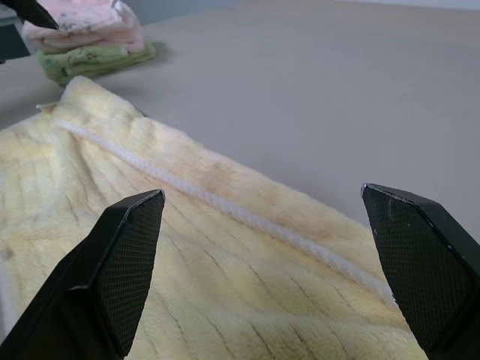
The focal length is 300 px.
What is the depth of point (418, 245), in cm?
7.2
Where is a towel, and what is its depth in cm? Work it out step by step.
Location: (91, 61)
Endpoints: (43, 68), (151, 58)
Span in the image = √((151 - 43)² + (68 - 58)²) = 108 px
True span ≈ 16.5 cm
Distance = focal length · true span / span in the image = 300 · 16.5 / 108 = 45.8 cm
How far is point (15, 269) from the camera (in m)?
0.18
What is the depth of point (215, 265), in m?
0.17
